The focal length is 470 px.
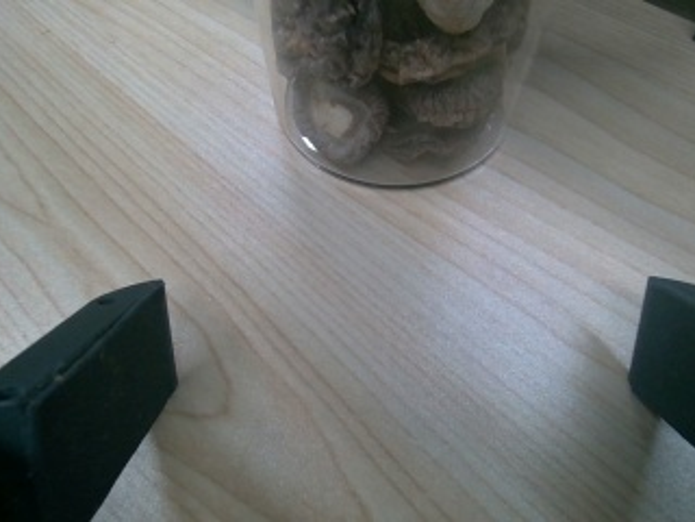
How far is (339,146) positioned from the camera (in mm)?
111

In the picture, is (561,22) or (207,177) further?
(561,22)

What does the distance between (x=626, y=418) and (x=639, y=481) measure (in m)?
0.011

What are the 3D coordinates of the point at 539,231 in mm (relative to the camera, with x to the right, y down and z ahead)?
(46, -7, 111)

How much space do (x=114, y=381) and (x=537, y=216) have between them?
9.5 cm

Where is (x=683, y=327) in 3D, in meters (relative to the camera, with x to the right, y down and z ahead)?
(0.051, 0.010, 0.071)

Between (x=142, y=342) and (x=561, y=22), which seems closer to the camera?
(x=142, y=342)

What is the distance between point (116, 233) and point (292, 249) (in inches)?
1.67

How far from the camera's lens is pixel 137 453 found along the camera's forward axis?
0.298ft

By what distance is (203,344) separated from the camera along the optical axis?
0.329ft

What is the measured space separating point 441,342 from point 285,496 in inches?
1.68

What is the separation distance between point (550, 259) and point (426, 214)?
3.0 centimetres

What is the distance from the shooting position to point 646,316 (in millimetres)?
78

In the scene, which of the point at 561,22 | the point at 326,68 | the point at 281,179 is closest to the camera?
the point at 326,68

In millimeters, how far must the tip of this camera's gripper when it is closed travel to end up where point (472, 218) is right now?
25

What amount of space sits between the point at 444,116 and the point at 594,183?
45 mm

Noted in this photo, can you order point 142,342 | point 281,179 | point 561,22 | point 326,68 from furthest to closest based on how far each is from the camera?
point 561,22 > point 281,179 > point 326,68 > point 142,342

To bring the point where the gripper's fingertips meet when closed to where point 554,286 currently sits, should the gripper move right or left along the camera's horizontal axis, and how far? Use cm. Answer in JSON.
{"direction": "right", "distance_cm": 3.6}

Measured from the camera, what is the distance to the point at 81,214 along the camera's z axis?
116 millimetres

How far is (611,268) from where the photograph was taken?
10.6 centimetres

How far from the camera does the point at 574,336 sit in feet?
0.326

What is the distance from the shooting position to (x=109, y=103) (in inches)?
5.20

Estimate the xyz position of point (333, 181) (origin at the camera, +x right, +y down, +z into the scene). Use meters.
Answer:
(-0.003, -0.020, 0.118)

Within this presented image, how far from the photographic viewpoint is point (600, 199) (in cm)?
11.5

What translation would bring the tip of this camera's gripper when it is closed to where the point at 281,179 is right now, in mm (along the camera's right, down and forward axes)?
(-27, -27, 7)

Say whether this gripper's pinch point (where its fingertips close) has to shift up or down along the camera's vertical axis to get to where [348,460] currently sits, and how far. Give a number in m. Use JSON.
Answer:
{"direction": "down", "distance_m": 0.031}

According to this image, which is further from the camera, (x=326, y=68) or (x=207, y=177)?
(x=207, y=177)
